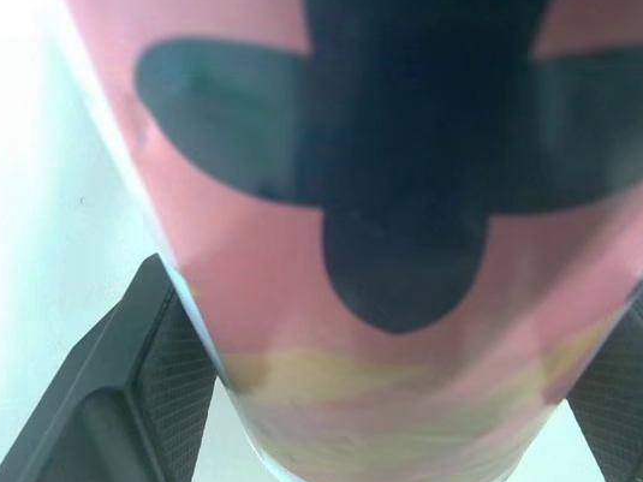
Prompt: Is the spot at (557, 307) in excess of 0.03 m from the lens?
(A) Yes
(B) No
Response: (A) Yes

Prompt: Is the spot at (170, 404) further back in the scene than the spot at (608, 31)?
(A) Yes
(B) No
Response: (A) Yes

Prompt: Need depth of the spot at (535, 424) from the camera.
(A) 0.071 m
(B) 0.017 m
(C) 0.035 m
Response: (A) 0.071 m

